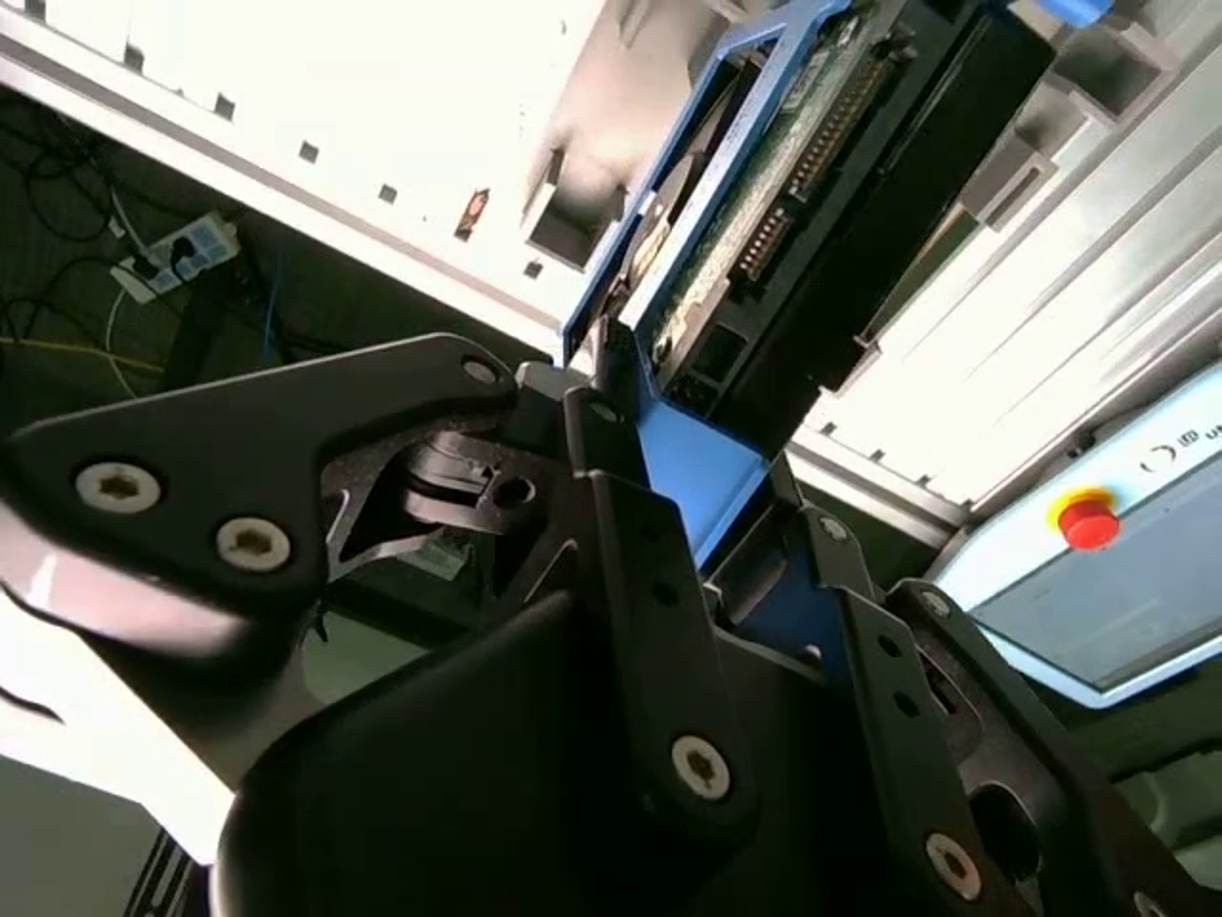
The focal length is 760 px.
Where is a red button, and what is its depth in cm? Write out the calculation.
Position in the image: (1089, 524)
Endpoints: (1089, 501), (1089, 549)
Apparent size = 549 - 501 = 48 px
Physical size ~ 2.8 cm
Distance from the camera = focal length * physical size / apparent size = 760 * 2.8 / 48 = 44.3 cm
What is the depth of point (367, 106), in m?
0.343
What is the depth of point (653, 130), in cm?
33.9
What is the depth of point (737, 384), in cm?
12.9
